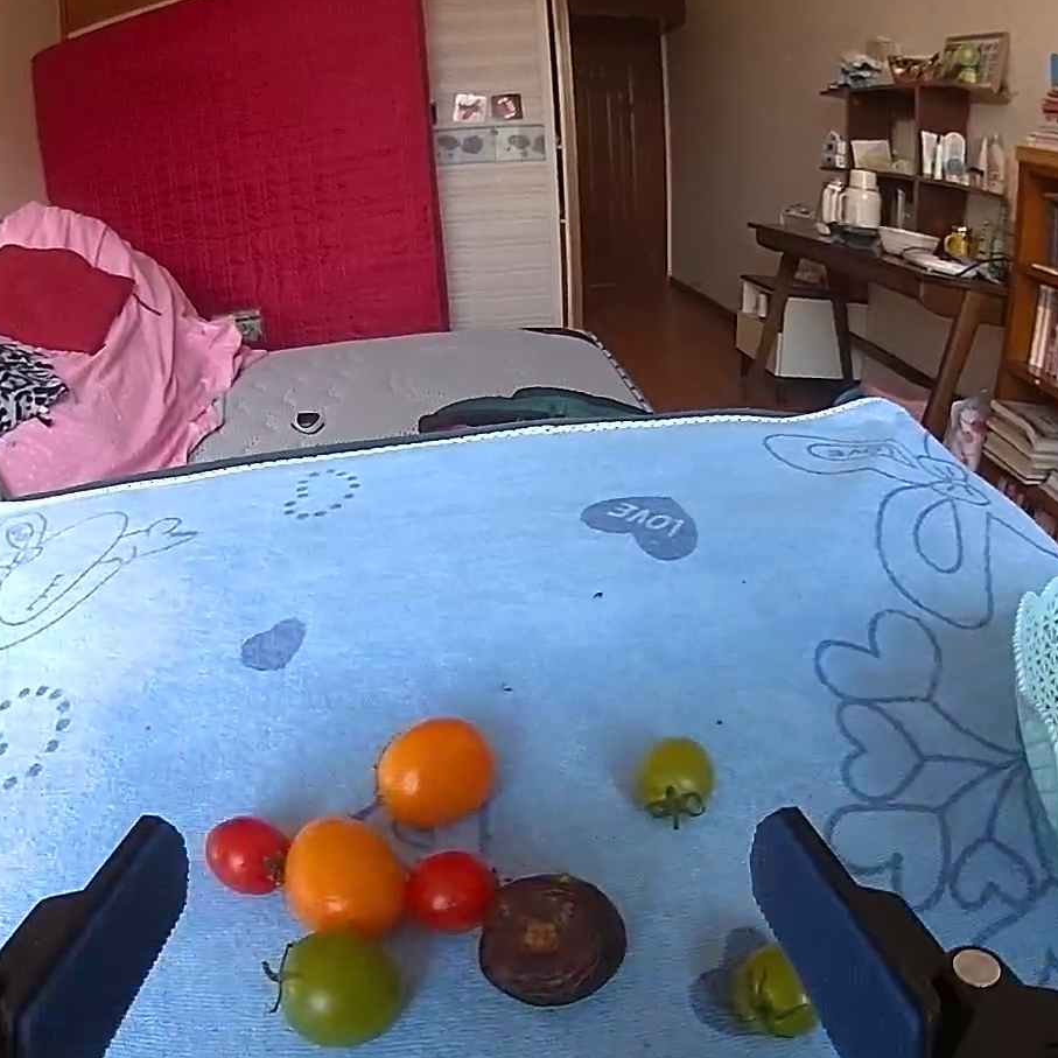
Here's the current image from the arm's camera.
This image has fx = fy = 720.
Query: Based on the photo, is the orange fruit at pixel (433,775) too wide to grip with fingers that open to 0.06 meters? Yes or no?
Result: no
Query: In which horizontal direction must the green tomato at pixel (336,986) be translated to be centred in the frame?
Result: right
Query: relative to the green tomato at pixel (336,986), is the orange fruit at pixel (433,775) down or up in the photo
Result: up
